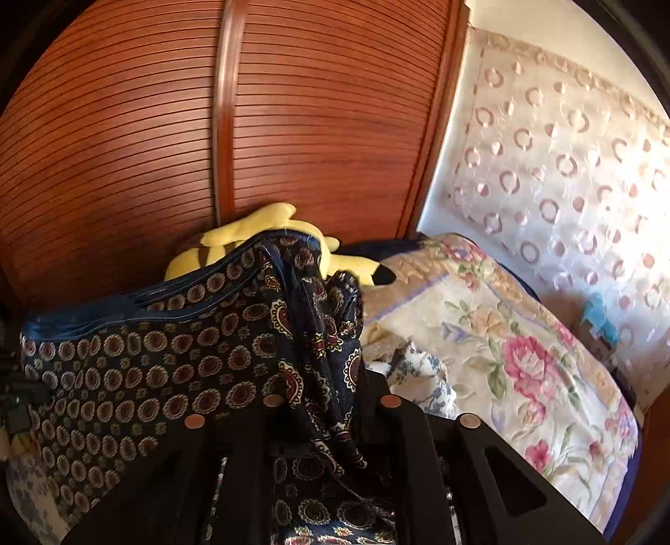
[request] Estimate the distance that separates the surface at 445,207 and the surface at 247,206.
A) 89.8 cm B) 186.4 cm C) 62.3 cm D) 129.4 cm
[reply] D
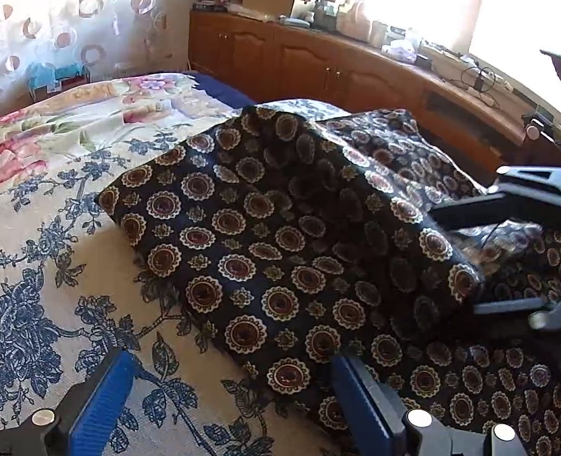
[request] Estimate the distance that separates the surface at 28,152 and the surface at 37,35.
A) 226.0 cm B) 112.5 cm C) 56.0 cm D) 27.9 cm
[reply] B
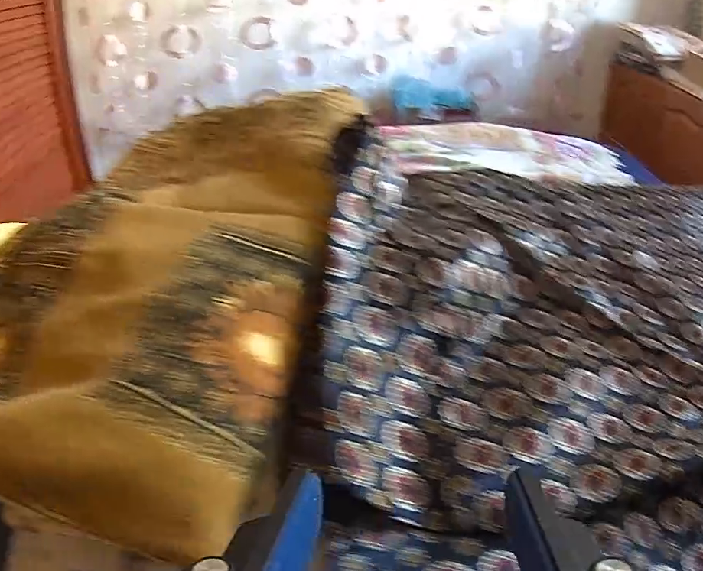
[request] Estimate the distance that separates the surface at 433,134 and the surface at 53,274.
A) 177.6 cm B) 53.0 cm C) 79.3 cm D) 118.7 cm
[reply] D
